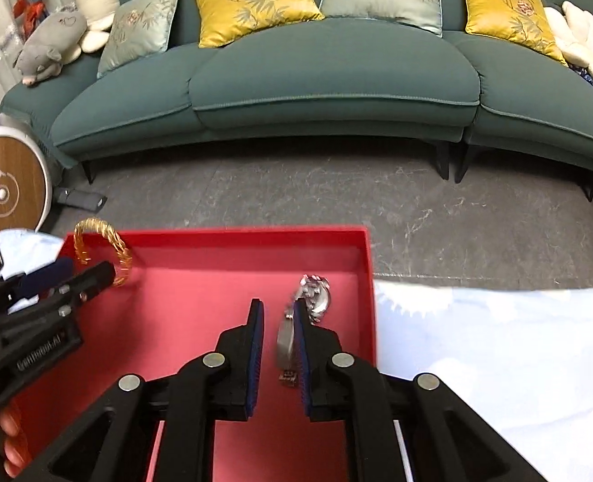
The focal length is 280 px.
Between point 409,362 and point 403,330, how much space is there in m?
0.021

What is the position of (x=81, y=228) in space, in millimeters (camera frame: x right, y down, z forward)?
(-175, -9, 178)

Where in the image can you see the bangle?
[103, 253]

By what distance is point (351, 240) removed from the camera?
0.517 ft

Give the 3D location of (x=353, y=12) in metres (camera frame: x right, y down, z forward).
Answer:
(0.202, -0.733, 0.665)

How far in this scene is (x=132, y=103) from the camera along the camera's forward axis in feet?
2.019

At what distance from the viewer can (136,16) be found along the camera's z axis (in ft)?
2.279

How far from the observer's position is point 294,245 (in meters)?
0.165

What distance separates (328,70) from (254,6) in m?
0.459

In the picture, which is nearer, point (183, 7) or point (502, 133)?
point (502, 133)

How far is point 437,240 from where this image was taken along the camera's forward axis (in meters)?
0.637

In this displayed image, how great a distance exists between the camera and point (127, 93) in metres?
0.625

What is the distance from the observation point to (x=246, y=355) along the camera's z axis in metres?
0.084

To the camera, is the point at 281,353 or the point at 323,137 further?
the point at 323,137

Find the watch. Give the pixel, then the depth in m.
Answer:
[313,298], 0.173 m

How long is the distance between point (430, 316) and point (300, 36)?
2.375 feet

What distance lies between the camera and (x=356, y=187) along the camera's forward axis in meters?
0.775

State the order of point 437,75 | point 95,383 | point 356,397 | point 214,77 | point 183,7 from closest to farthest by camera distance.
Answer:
point 356,397 → point 95,383 → point 437,75 → point 214,77 → point 183,7

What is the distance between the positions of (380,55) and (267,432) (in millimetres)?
666
